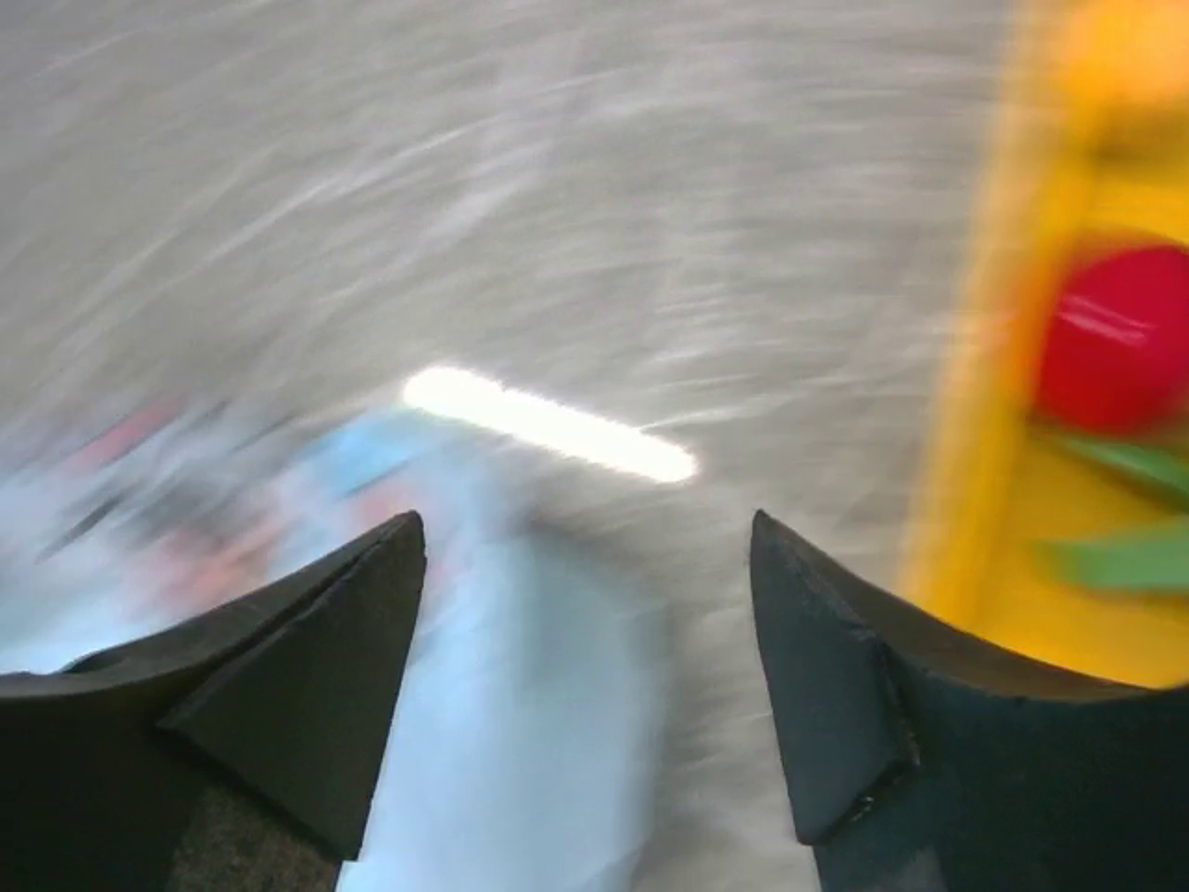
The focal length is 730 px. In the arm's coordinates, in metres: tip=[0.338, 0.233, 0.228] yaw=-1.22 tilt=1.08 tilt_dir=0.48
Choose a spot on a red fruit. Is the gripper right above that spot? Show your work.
Red fruit: at (1117, 342)
Where the gripper would land: (709, 560)
Offset right in the image ≈ 0.156 m
Offset up in the image ≈ 0.073 m
Image right, in the arm's axes = (cos(yaw), sin(yaw)) = (cos(-1.22), sin(-1.22)) = (0.344, -0.939)
Image up, in the arm's axes = (-sin(yaw), cos(yaw)) = (0.939, 0.344)
Move = offset right * image right + offset up * image up = 0.156 * (0.344, -0.939) + 0.073 * (0.939, 0.344) = (0.122, -0.121) m
Target = tip + move = (0.338, 0.233) + (0.122, -0.121) = (0.460, 0.112) m
Distance to move = sqrt(0.122^2 + (-0.121)^2) = 0.172 m
Lined up (within 0.02 m)? 0.172 >= 0.02, so no
